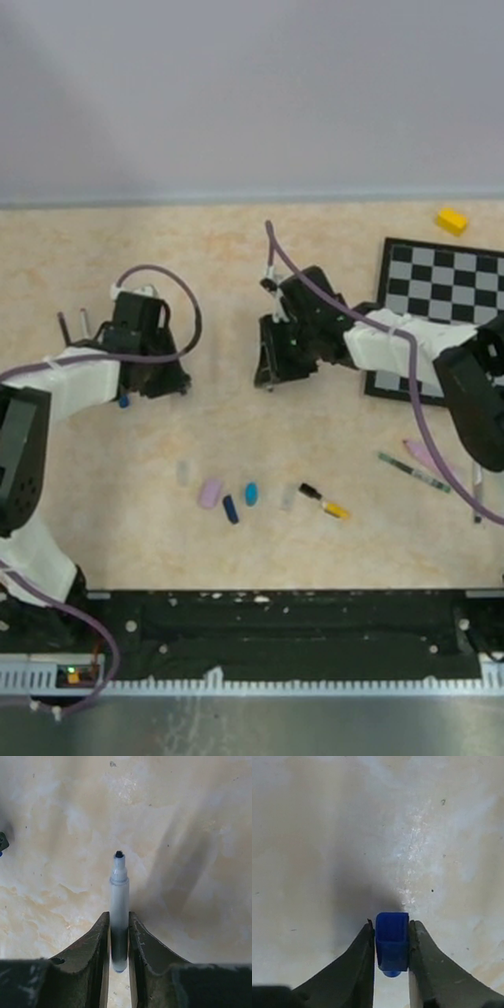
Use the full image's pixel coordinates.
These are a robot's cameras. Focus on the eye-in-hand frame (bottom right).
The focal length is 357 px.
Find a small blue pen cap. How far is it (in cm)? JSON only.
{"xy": [392, 943], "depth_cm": 13.3}
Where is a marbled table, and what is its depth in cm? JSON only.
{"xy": [500, 785], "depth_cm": 15.0}
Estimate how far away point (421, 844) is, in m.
0.147
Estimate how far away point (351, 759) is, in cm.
12.8
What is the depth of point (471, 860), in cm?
15.8
